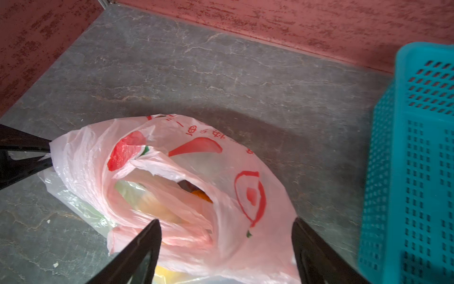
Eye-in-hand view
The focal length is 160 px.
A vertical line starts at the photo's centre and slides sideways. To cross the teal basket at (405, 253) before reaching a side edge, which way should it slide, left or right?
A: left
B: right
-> B
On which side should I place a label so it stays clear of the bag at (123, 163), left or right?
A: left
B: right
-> B
